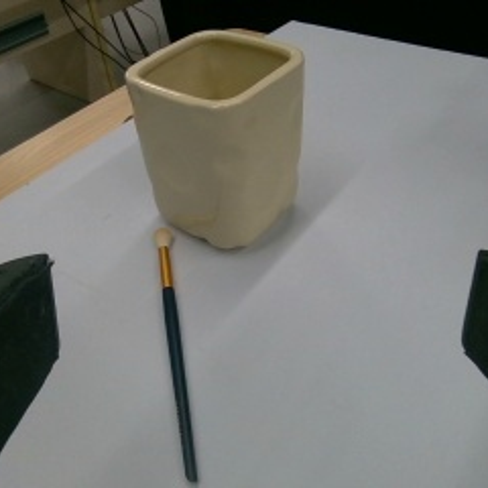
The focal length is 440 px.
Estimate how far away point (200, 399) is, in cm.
22.3
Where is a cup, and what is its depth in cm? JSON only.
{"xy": [214, 88], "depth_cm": 29.9}
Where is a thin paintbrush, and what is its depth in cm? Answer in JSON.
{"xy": [163, 238], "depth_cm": 30.0}
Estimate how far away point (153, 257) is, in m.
0.29
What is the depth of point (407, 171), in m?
0.33
